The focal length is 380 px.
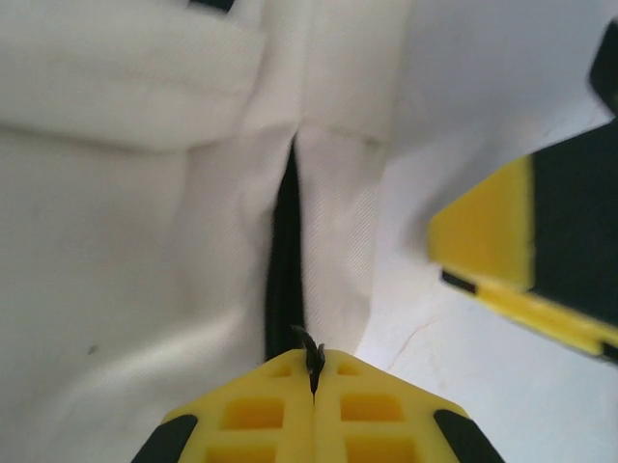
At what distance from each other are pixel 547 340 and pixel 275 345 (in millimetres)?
180

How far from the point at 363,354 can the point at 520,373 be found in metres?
0.111

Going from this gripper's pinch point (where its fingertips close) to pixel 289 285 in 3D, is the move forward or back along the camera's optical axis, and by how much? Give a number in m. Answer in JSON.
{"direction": "forward", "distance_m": 0.046}

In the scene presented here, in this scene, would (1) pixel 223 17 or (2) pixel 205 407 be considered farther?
(1) pixel 223 17

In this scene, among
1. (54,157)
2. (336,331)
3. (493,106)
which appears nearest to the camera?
(54,157)

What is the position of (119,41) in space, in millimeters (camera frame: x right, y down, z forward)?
(-57, -56, 112)

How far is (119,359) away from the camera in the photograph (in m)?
0.118

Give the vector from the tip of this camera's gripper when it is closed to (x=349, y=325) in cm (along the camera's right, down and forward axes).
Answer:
(1.4, 0.4, 5.9)

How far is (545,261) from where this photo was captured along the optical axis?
86 millimetres

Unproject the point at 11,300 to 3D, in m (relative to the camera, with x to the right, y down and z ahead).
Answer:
(-0.084, 0.020, 0.105)

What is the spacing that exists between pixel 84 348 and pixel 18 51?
8.6 centimetres

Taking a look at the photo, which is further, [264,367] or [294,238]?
[294,238]

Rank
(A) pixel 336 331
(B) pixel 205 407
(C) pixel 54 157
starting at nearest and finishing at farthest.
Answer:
(B) pixel 205 407 < (C) pixel 54 157 < (A) pixel 336 331

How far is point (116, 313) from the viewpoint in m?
0.117

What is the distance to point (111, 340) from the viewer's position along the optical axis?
0.383 ft

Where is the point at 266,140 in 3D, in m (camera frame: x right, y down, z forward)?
(-0.016, -0.032, 0.134)

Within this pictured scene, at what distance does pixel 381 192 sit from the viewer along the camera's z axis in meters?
0.167

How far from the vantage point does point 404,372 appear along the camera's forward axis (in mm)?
175

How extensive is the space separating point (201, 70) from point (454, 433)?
4.76 inches

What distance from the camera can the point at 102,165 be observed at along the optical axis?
0.115 meters

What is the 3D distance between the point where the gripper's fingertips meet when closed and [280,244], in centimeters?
5.5

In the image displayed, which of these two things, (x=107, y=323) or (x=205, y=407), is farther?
(x=107, y=323)

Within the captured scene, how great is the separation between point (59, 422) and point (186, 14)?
0.430 feet

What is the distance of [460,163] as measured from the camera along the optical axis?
0.625 feet

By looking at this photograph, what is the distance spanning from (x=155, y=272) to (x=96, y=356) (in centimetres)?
3.0

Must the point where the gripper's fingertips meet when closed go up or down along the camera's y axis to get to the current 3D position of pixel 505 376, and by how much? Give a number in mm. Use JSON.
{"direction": "down", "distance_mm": 46}

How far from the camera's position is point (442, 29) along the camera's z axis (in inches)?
7.29
